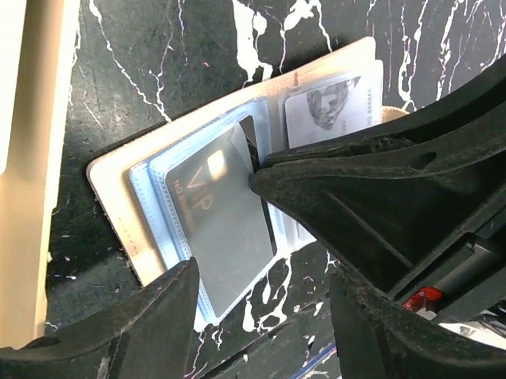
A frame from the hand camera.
How far apart sideways are the gripper tips and the pale VIP card at (332, 110), and in what direction, in m? A rough figure will do.
0.03 to the right

The dark VIP card at (224, 217) closer than 0.02 m to the fingertips?
no

Say the depth of the pale VIP card at (332, 110). Report lengths in m. A rough figure will do. Number only.
0.20

